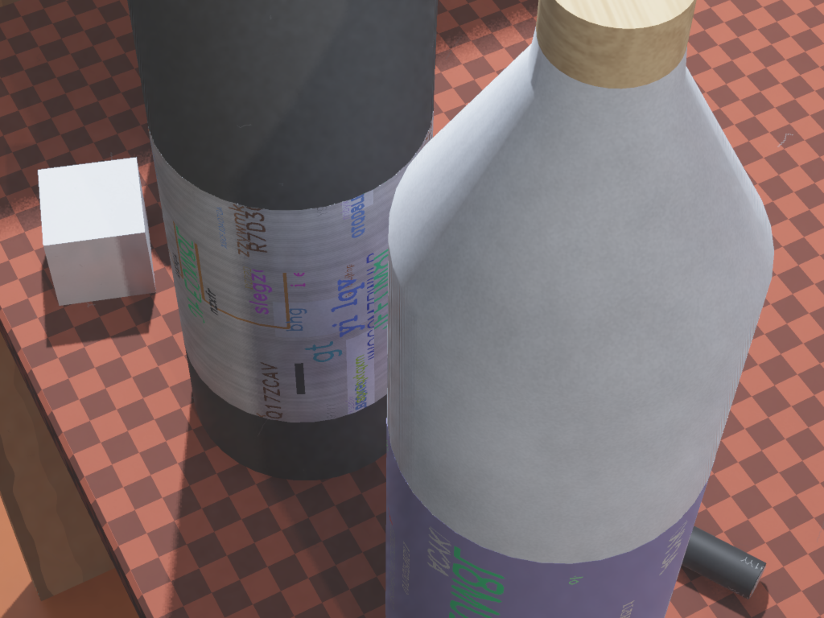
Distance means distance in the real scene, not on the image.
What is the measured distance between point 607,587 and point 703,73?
0.358 meters

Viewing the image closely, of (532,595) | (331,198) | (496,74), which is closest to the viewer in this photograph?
(532,595)

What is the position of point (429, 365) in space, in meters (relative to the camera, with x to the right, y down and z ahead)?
(0.004, 0.013, 0.372)

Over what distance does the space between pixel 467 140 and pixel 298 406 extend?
0.230 metres

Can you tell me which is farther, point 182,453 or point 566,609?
point 182,453

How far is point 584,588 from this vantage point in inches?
16.75

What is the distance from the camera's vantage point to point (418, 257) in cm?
36.2

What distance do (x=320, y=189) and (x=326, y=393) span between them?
0.349 ft

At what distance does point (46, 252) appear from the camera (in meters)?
0.622

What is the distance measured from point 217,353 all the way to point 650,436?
0.220 meters

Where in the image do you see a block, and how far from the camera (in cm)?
(96, 231), 62.3 cm

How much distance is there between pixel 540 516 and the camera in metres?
0.395

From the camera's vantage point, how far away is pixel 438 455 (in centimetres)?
39.6

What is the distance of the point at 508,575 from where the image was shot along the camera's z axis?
42.2cm

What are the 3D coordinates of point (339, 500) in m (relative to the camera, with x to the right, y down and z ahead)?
(-0.026, 0.070, 0.600)

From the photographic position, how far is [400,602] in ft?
1.594

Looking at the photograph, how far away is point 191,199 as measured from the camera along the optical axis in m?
0.492

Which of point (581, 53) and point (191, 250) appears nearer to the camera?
point (581, 53)
